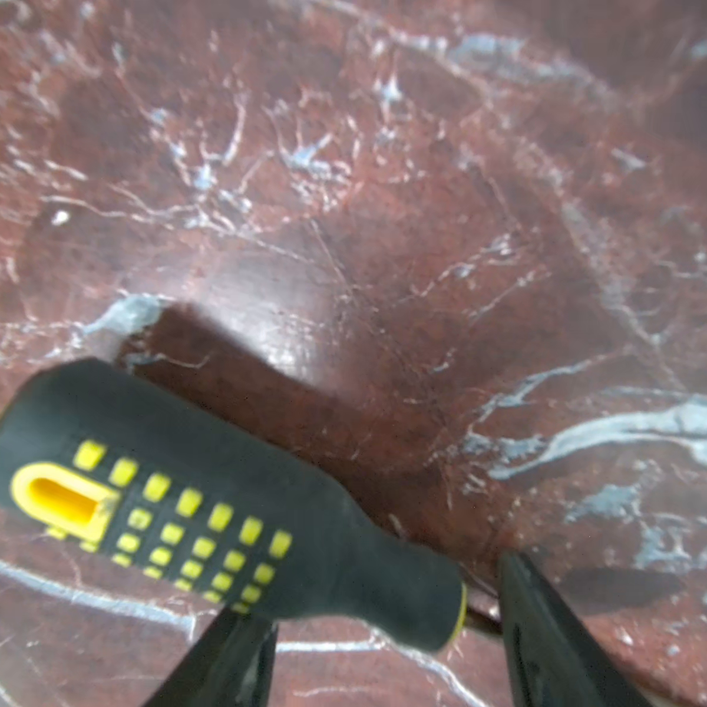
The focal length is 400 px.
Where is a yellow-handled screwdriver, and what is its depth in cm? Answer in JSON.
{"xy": [138, 477], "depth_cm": 6.6}
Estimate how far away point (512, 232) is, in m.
0.07
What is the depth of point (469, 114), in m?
0.07
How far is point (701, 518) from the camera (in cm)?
9.2
